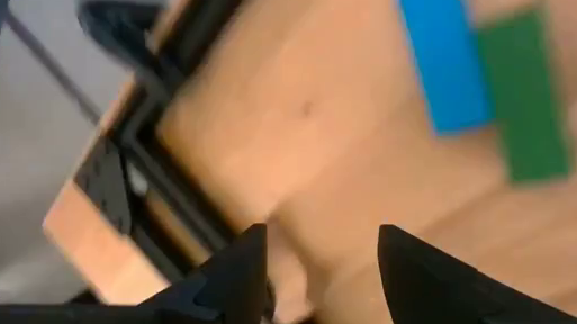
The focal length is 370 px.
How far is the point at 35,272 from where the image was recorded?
2.02 metres

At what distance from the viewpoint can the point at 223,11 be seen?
0.20m

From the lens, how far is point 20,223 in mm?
1913

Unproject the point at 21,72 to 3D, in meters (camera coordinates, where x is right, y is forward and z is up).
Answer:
(-1.127, 1.528, 0.377)

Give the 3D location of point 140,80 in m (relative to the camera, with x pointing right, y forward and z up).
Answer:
(-0.091, 0.223, 0.050)

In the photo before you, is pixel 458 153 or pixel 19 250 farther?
pixel 19 250

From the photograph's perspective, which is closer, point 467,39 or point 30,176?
point 467,39

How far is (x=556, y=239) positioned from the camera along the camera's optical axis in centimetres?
17.6

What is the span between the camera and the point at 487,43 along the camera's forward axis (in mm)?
152

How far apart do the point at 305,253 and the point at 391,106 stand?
0.359 ft

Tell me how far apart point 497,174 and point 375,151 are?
60 mm

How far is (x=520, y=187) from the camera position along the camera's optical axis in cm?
17.5

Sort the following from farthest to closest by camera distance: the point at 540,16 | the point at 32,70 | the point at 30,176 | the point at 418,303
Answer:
the point at 30,176
the point at 32,70
the point at 540,16
the point at 418,303

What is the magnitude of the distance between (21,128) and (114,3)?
5.989 feet

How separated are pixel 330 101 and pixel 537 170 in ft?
0.33

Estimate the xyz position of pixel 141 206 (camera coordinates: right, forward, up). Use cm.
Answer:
(-11.2, 27.4, -3.4)

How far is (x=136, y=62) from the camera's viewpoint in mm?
202

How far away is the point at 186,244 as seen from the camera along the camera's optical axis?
279 mm

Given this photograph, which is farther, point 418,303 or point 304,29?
point 304,29

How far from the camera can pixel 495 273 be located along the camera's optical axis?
19.2cm

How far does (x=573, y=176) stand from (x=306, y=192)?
0.13 meters

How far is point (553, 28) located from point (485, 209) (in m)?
0.09

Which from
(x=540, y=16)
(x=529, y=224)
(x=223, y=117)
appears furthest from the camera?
(x=223, y=117)
